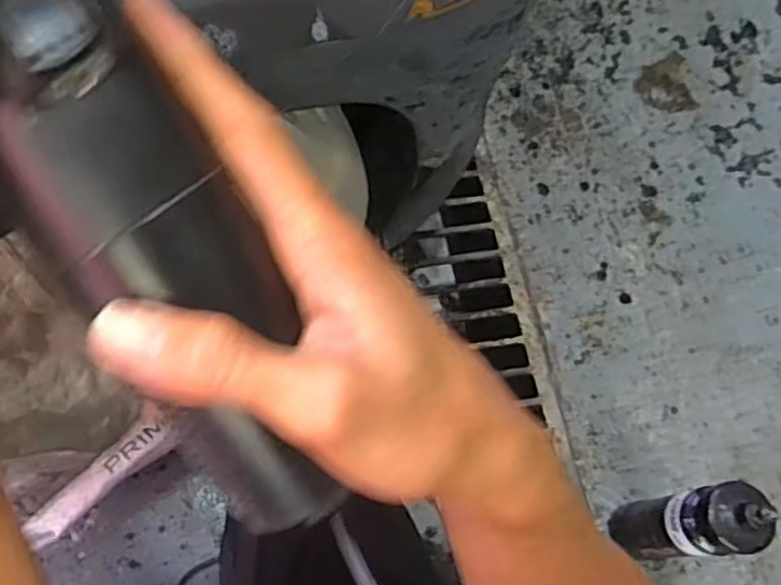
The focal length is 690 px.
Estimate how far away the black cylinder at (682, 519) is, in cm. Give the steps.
Edges: (606, 524), (778, 515)
Physical size ≈ 22.2 cm
Size in pixels = √((778 − 606)² + (524 − 515)²) = 172 px
Depth = focal length × physical size / size in pixels = 690 × 22.2 / 172 = 89.1 cm
